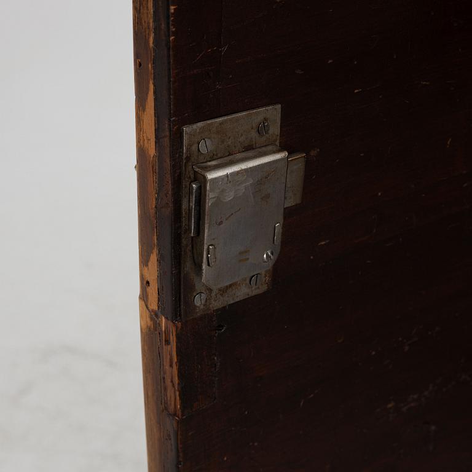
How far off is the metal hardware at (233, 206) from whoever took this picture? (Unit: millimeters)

514 millimeters.

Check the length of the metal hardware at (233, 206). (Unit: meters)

0.072 meters.

